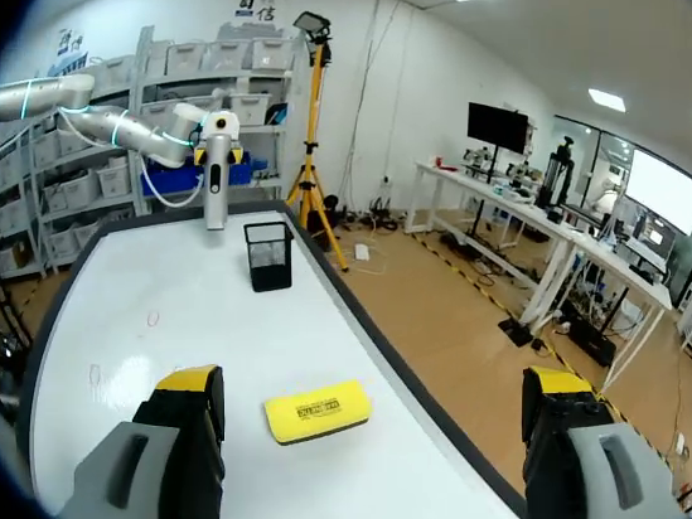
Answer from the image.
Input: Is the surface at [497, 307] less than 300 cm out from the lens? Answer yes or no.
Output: Yes.
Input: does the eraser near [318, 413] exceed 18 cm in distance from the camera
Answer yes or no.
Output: Yes.
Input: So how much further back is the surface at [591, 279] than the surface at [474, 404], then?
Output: The surface at [591, 279] is farther by 80 cm.
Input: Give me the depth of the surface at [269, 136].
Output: Roughly 210 cm from the viewpoint.
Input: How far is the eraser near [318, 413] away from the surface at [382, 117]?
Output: Close to 286 cm.
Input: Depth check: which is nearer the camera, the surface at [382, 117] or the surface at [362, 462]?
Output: The closer one is the surface at [362, 462].
